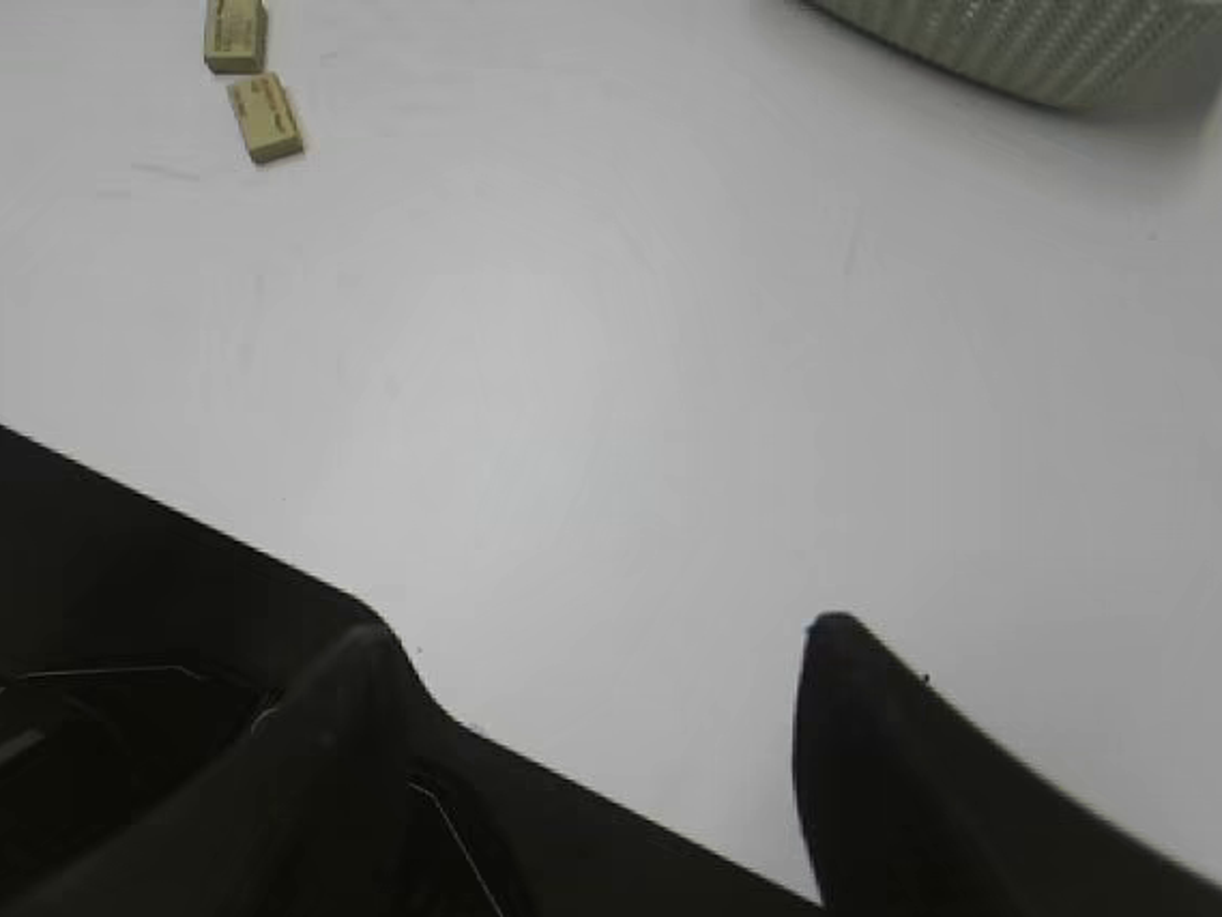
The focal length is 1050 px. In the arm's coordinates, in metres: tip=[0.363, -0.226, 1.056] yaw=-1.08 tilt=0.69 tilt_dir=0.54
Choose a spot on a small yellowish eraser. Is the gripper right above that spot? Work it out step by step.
Small yellowish eraser: at (260, 106)
Spot straight below the gripper: (625, 736)
Error right in the picture ≈ -0.143 m
Error up in the picture ≈ 0.250 m
Picture right, in the arm's axes = (cos(yaw), sin(yaw)) = (cos(-1.08), sin(-1.08)) = (0.471, -0.882)
Picture up, in the arm's axes = (-sin(yaw), cos(yaw)) = (0.882, 0.471)
Move = error right × picture right + error up × picture up = -0.143 × (0.471, -0.882) + 0.250 × (0.882, 0.471) = (0.153, 0.244) m
New position = tip + move = (0.363, -0.226) + (0.153, 0.244) = (0.516, 0.018) m
Length of the move = √(0.153² + 0.244²) = 0.288 m
Lined up (within 0.02 m)? 0.288 ≥ 0.02, so no
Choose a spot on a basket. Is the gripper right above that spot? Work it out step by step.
Basket: at (1049, 52)
Spot straight below the gripper: (625, 736)
Error right in the picture ≈ 0.166 m
Error up in the picture ≈ 0.251 m
Picture right, in the arm's axes = (cos(yaw), sin(yaw)) = (cos(-1.08), sin(-1.08)) = (0.471, -0.882)
Picture up, in the arm's axes = (-sin(yaw), cos(yaw)) = (0.882, 0.471)
Move = error right × picture right + error up × picture up = 0.166 × (0.471, -0.882) + 0.251 × (0.882, 0.471) = (0.300, -0.028) m
New position = tip + move = (0.363, -0.226) + (0.300, -0.028) = (0.663, -0.254) m
Length of the move = √(0.300² + (-0.028)²) = 0.301 m
Lined up (within 0.02 m)? 0.301 ≥ 0.02, so no
